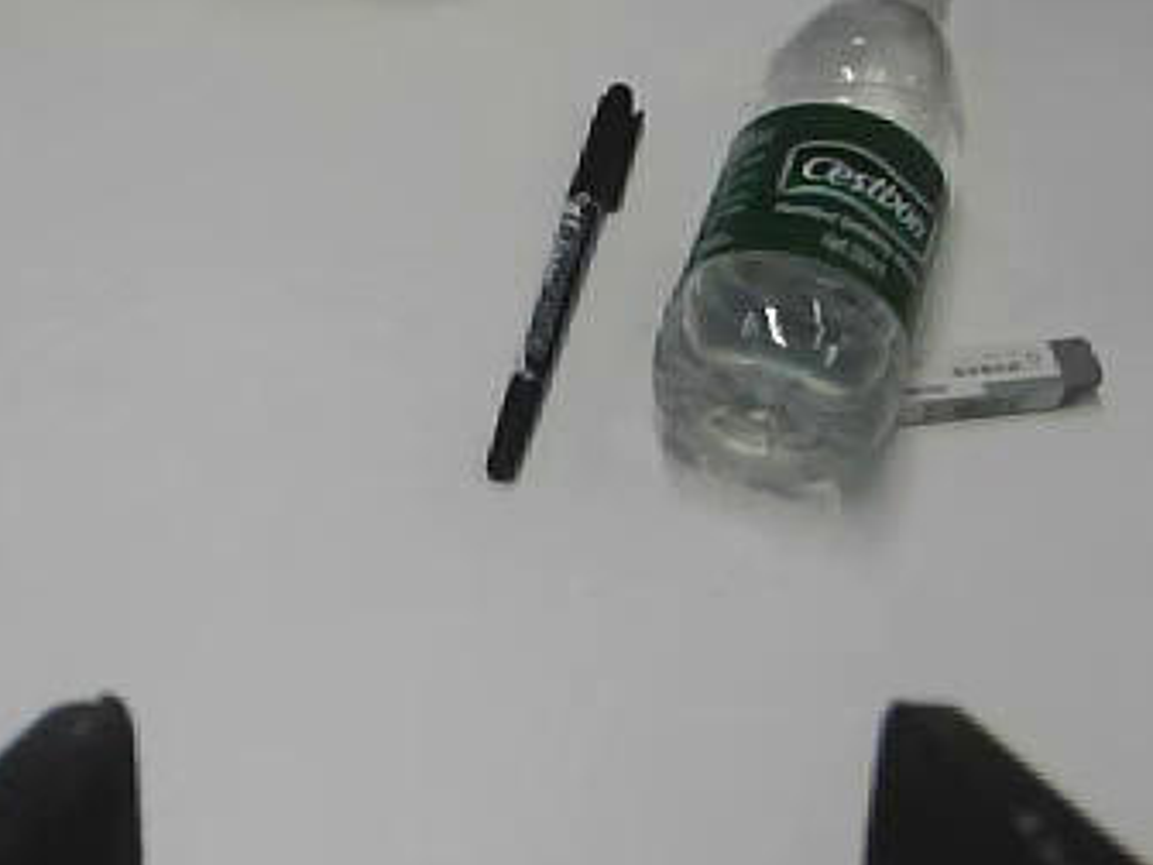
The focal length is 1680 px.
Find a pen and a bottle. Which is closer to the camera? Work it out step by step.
Pen: at (609, 156), depth ≈ 47.9 cm
Bottle: at (790, 314), depth ≈ 38.7 cm
Depths: 38.7 < 47.9
Answer: bottle
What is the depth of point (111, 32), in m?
0.53
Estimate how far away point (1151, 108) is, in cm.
50.1
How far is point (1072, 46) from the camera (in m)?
0.52
